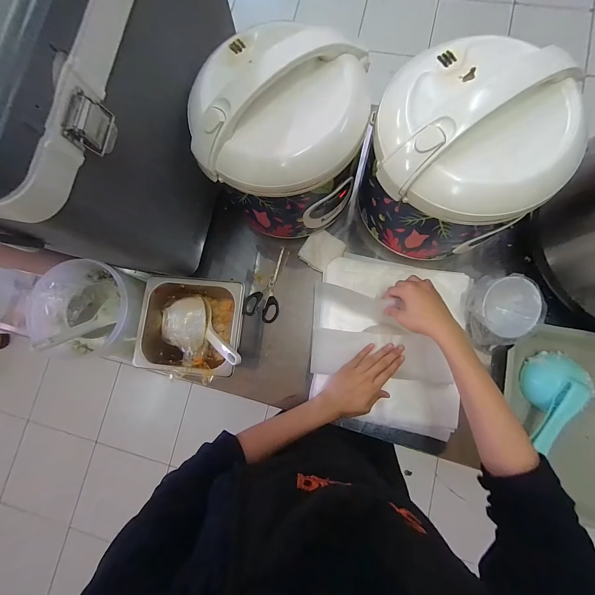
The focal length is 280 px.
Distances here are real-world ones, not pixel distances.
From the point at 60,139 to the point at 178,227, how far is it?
0.253 meters

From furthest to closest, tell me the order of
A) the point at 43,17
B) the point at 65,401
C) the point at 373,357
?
the point at 65,401, the point at 373,357, the point at 43,17

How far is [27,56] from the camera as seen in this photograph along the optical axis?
0.210 m

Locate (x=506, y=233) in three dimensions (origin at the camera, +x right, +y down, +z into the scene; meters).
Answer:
(0.406, -0.124, 0.538)

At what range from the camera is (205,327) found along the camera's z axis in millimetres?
478

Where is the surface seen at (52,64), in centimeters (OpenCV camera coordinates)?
(-20.0, -19.0, 22.6)

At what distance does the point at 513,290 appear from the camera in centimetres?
45.9

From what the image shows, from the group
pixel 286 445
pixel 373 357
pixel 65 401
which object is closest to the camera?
pixel 286 445

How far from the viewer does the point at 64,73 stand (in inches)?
9.28

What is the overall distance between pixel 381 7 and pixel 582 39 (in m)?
1.085

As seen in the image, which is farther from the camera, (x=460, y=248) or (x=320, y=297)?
(x=320, y=297)

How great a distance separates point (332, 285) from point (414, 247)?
0.520 ft

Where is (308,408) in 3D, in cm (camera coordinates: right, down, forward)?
(1.9, 17.9, 45.0)

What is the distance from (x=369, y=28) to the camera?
67.11 inches

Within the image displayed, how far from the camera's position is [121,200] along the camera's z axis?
15.01 inches

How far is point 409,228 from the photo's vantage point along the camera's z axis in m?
0.424

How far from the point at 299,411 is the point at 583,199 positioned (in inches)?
21.05

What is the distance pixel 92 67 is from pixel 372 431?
60.5 centimetres

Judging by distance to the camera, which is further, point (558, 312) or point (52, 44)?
point (558, 312)

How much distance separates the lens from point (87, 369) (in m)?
1.133

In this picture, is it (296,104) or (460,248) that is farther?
(460,248)

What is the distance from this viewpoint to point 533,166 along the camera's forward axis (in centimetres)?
32.2

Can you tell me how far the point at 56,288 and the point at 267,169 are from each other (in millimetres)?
388
